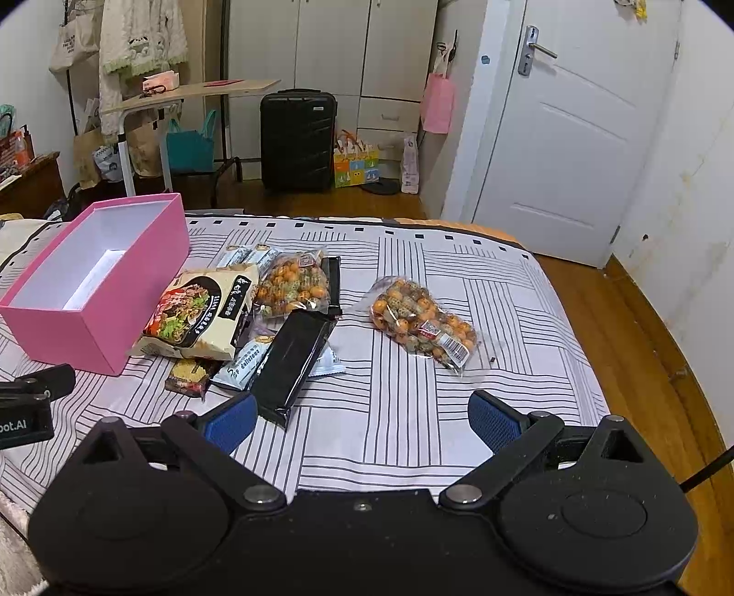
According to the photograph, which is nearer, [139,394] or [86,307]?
[86,307]

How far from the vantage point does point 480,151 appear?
1.19 meters

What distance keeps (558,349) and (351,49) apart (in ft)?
5.55

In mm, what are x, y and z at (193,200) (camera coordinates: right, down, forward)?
(-818, -564, 1431)

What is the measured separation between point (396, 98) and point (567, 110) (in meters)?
0.91

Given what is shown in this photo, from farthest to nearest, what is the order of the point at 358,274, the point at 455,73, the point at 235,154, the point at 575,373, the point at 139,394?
1. the point at 235,154
2. the point at 455,73
3. the point at 358,274
4. the point at 575,373
5. the point at 139,394

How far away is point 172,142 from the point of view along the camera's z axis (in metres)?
1.22

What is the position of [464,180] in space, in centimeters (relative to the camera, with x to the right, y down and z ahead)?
(41.6, -56.2, 128.7)

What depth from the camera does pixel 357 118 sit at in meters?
1.61

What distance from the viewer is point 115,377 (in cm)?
32.8

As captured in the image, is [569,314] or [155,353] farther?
[569,314]

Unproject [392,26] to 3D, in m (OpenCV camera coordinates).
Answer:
(0.147, -1.464, 1.250)

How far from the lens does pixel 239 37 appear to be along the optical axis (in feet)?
3.79

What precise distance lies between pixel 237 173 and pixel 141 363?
1.65 meters

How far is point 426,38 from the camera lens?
4.307 feet

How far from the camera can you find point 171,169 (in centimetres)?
131.4

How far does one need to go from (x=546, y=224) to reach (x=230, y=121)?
65.12 inches

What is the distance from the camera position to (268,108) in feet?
4.29

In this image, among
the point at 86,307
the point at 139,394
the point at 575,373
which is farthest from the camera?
the point at 575,373

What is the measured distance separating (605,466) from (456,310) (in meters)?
0.41

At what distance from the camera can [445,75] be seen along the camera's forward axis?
3.967ft

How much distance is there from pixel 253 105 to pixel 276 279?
151.3cm

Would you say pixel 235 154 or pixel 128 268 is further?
pixel 235 154
